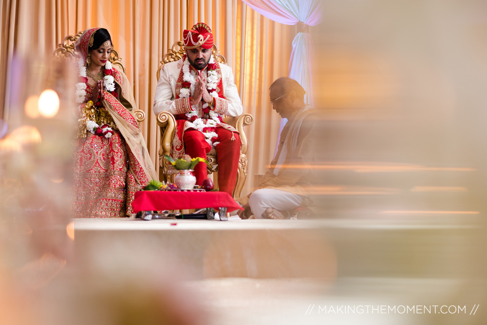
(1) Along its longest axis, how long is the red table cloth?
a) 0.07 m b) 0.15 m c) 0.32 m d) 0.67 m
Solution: d)
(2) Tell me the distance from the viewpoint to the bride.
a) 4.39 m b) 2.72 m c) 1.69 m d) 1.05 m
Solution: a)
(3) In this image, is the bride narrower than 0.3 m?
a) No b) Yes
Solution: a)
